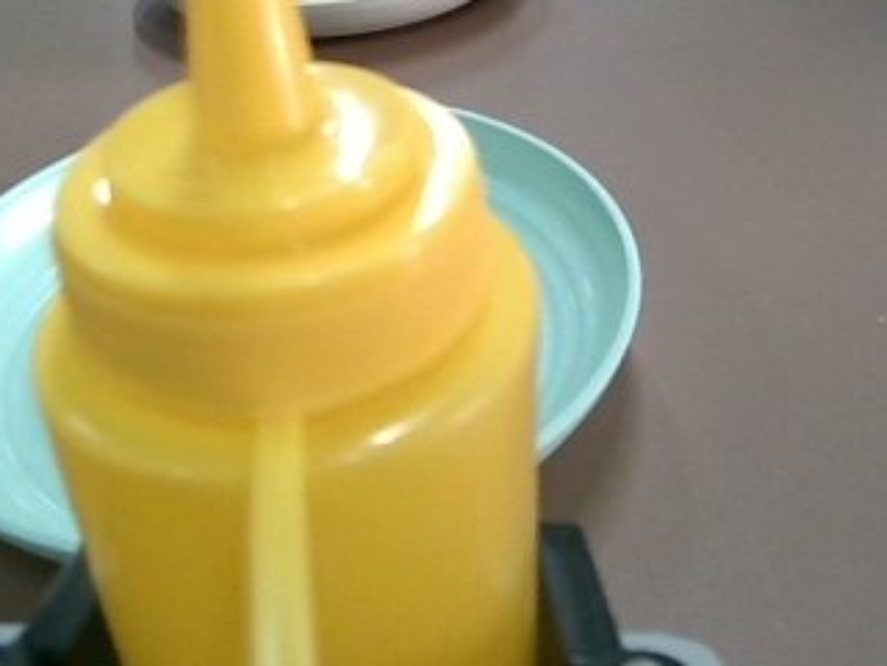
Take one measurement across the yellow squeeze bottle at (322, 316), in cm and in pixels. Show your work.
Real span ≈ 4.2 cm
Opposite edges: (48, 316), (536, 316)
Apparent span = 536 - 48 = 488 px
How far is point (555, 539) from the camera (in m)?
0.146
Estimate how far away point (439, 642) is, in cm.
9.6
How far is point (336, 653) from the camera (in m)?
0.091
